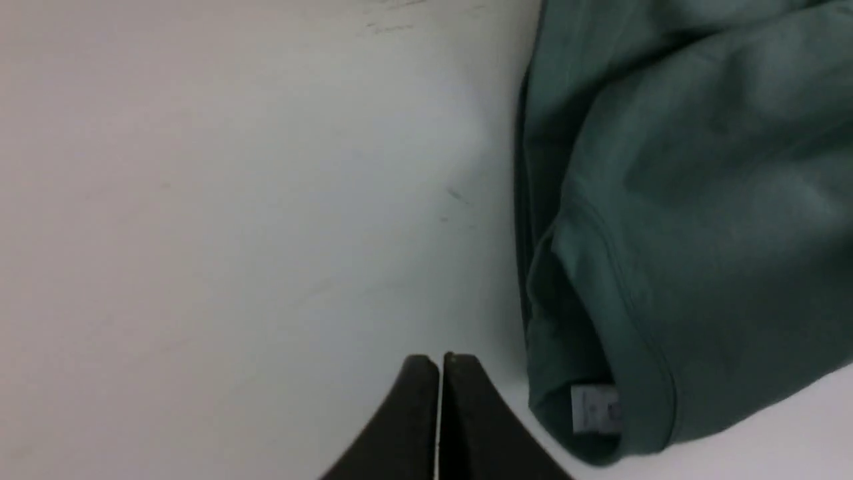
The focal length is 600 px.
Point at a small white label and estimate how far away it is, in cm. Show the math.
Position in the image: (596, 409)
Opposite edges: (595, 385), (598, 433)
Size in pixels = √((598 − 595)² + (433 − 385)²) = 48 px
True size ≈ 2.1 cm
Depth = focal length × true size ÷ size in pixels = 600 × 2.1 ÷ 48 = 26.2 cm
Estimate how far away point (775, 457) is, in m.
0.31
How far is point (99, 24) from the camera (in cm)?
25.8
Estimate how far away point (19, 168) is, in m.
0.26
